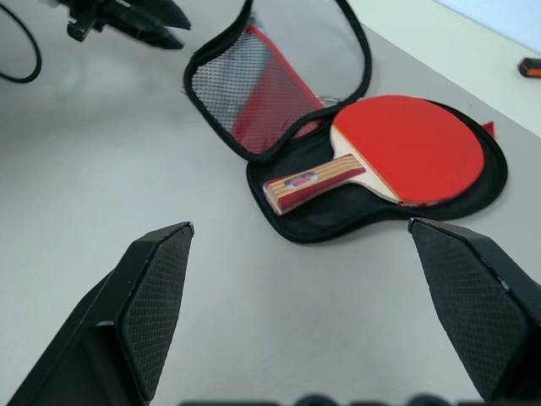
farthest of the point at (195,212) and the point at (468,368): the point at (195,212)
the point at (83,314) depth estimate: 2.4 inches
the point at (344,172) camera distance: 11.1 inches
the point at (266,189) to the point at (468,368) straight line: 8.2 inches
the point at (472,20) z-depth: 21.5 inches
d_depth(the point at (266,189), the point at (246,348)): 2.2 inches
